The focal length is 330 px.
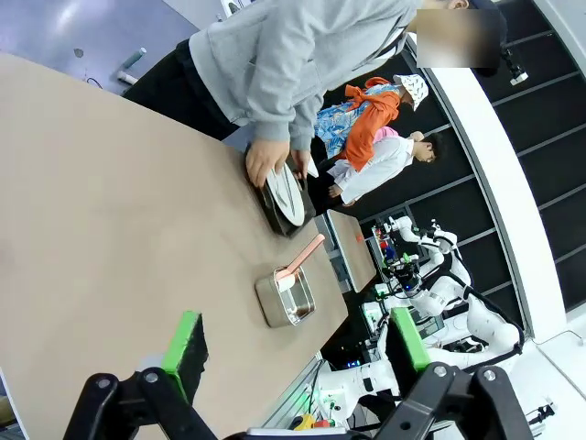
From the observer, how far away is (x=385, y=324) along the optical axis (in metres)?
2.15

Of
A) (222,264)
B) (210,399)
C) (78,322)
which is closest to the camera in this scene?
(78,322)

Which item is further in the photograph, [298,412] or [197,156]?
[298,412]

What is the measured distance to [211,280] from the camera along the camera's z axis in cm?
55.8

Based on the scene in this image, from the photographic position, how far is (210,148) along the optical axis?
29.00 inches

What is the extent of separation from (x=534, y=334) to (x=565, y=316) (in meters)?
0.49

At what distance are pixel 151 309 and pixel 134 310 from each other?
0.099 feet

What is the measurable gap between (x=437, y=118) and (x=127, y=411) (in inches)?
168.79

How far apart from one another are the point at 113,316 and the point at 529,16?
16.682 ft

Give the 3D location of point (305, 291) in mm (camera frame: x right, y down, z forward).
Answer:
(32, 163, 813)

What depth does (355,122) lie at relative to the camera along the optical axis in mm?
2033

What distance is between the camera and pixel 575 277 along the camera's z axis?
9.782 ft

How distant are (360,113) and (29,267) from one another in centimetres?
210.0

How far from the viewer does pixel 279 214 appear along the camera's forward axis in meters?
0.89

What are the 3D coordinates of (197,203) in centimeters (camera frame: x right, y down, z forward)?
(-17.8, -4.1, 60.7)

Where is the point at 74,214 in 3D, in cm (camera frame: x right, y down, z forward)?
(-26.4, -1.3, 34.3)

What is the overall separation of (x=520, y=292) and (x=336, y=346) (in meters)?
2.79

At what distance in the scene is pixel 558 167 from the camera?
3.01 m

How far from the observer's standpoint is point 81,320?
30.1 centimetres

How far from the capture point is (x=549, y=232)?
3108 millimetres

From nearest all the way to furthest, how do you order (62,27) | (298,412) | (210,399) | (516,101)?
(210,399) < (298,412) < (62,27) < (516,101)

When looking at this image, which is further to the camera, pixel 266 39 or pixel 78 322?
pixel 266 39

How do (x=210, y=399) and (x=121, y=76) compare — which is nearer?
(x=210, y=399)
